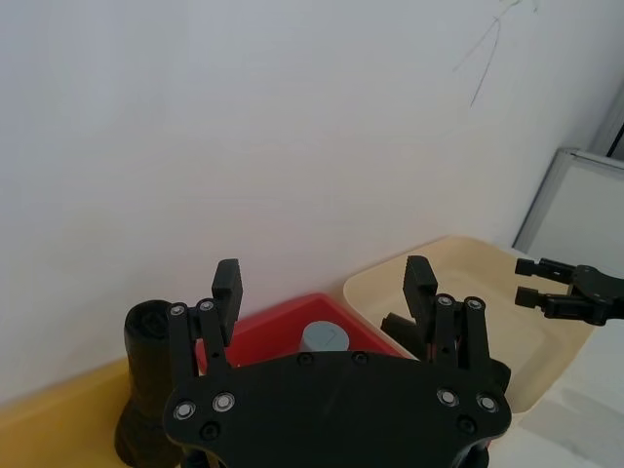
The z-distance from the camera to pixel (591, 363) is fifty-eight centimetres.
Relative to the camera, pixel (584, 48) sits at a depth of sixty-seven centimetres.
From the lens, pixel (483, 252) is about seventy-one centimetres away.
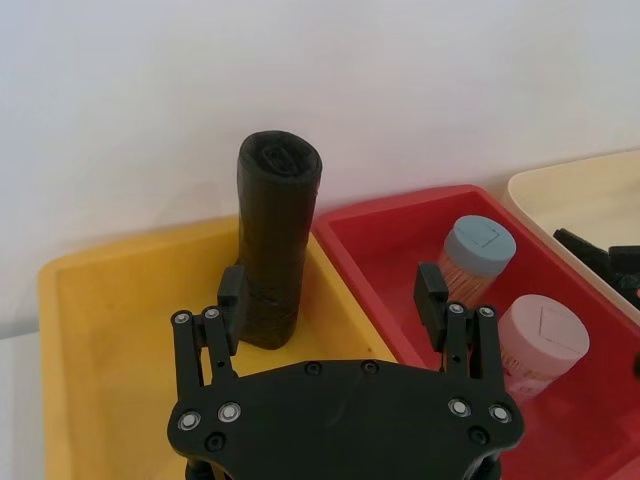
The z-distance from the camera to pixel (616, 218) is fifty-three centimetres.
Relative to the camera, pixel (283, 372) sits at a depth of twelve centimetres.
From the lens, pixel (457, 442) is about ten centimetres away.
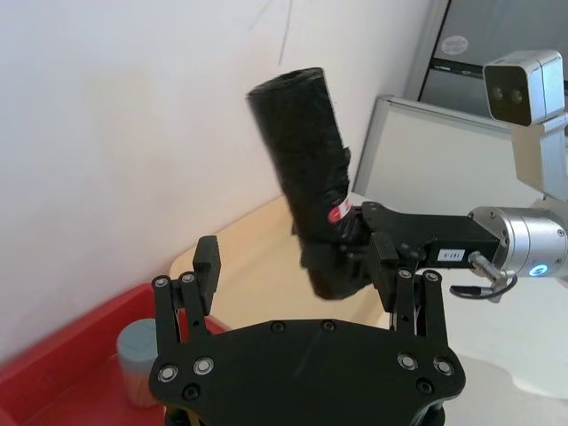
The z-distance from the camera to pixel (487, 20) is eighty-six centimetres.
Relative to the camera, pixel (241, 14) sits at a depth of thirty-nine centimetres.
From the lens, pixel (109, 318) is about thirty-eight centimetres away.
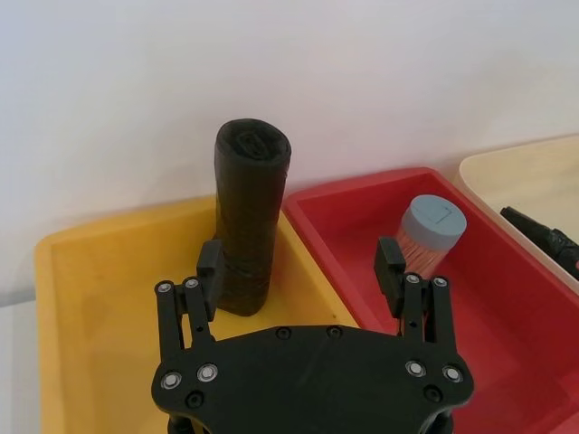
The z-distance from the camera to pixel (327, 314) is twenty-five centimetres.
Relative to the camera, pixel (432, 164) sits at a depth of forty-one centimetres.
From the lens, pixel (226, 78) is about twenty-four centimetres away.
